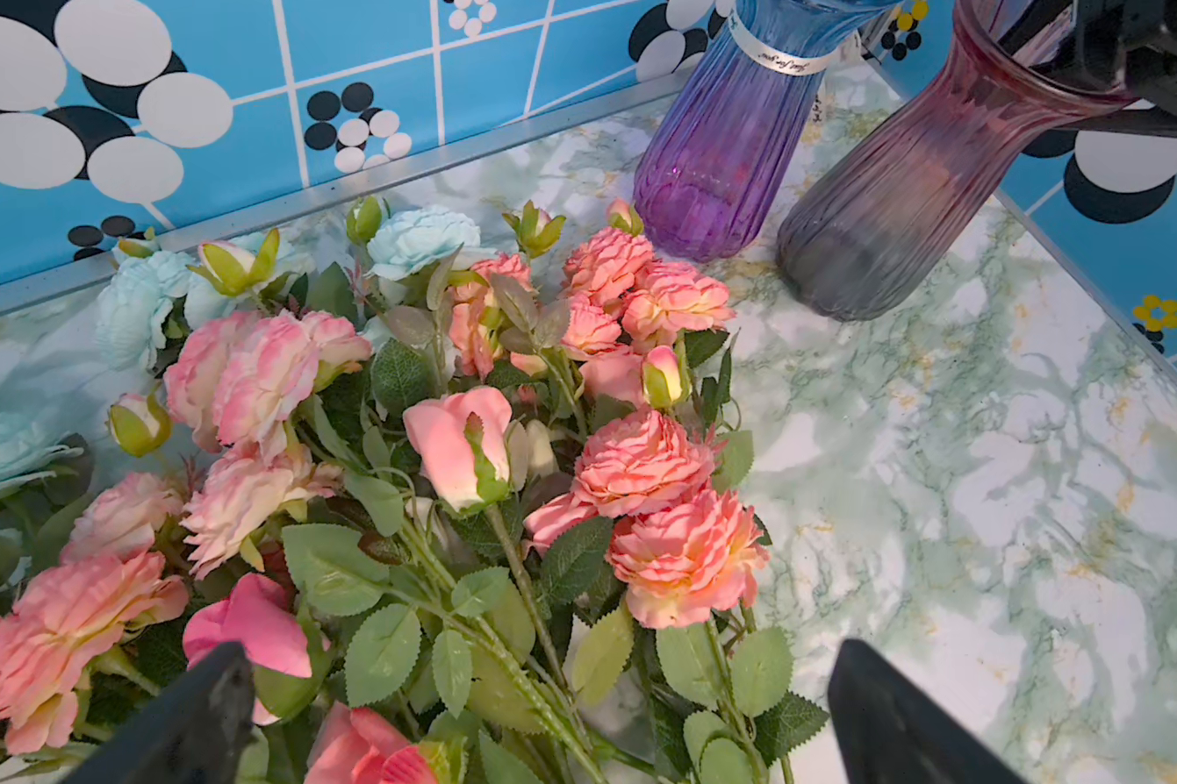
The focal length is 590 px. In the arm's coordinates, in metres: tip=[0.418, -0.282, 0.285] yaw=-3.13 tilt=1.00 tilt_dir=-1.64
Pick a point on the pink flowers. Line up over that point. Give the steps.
Pink flowers: at (644, 466)
Spot straight below the gripper: (474, 693)
Gap right in the picture ≈ 0.080 m
Gap up in the picture ≈ 0.094 m
Picture right, in the arm's axes = (cos(yaw), sin(yaw)) = (cos(-3.13), sin(-3.13)) = (-1.000, -0.012)
Picture up, in the arm's axes = (-sin(yaw), cos(yaw)) = (0.012, -1.000)
Move = gap right × picture right + gap up × picture up = 0.080 × (-1.000, -0.012) + 0.094 × (0.012, -1.000) = (-0.079, -0.095) m
New position = tip + move = (0.418, -0.282) + (-0.079, -0.095) = (0.339, -0.377) m
Length of the move = √((-0.079)² + (-0.095)²) = 0.124 m
Already lined up (within 0.02 m)? 0.124 ≥ 0.02, so no
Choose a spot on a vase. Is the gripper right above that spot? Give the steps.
Vase: at (936, 154)
Spot straight below the gripper: (474, 693)
Gap right in the picture ≈ 0.258 m
Gap up in the picture ≈ 0.260 m
Picture right, in the arm's axes = (cos(yaw), sin(yaw)) = (cos(-3.13), sin(-3.13)) = (-1.000, -0.012)
Picture up, in the arm's axes = (-sin(yaw), cos(yaw)) = (0.012, -1.000)
Move = gap right × picture right + gap up × picture up = 0.258 × (-1.000, -0.012) + 0.260 × (0.012, -1.000) = (-0.255, -0.263) m
New position = tip + move = (0.418, -0.282) + (-0.255, -0.263) = (0.163, -0.545) m
Length of the move = √((-0.255)² + (-0.263)²) = 0.366 m
Lined up (within 0.02 m)? 0.366 ≥ 0.02, so no
